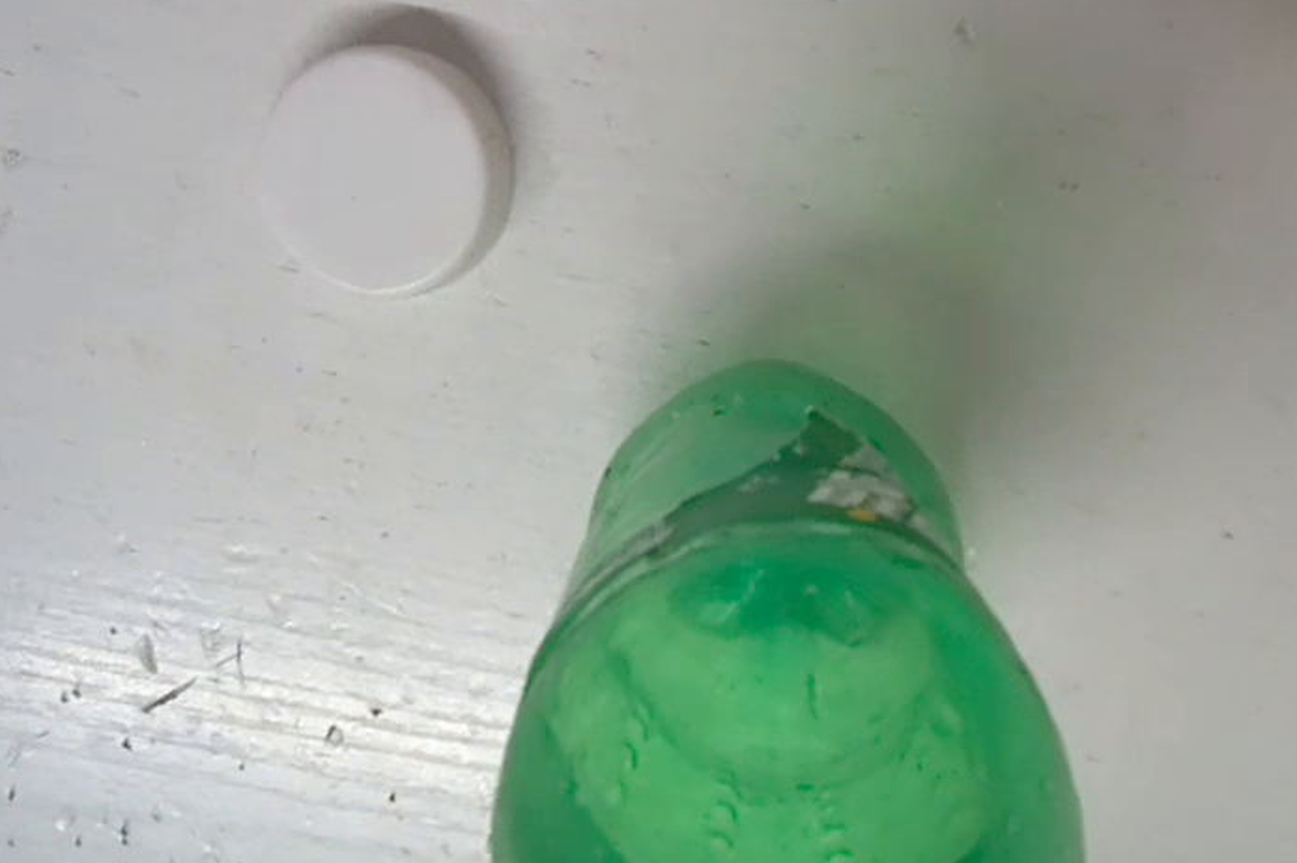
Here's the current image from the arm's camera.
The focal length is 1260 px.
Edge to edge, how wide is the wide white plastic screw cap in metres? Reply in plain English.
0.041 meters wide.

